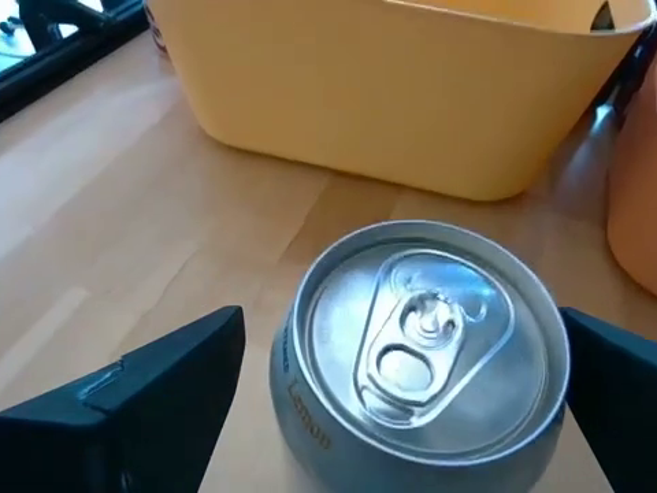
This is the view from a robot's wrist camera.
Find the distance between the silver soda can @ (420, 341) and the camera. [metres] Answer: Approx. 0.089 m
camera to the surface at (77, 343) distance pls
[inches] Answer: Approx. 7.6 in
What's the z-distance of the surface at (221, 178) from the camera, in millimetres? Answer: Approx. 256 mm
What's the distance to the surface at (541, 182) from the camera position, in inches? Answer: Approx. 10.2 in
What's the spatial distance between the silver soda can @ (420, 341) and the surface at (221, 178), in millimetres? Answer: Approx. 194 mm
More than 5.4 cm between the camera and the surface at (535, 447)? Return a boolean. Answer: True
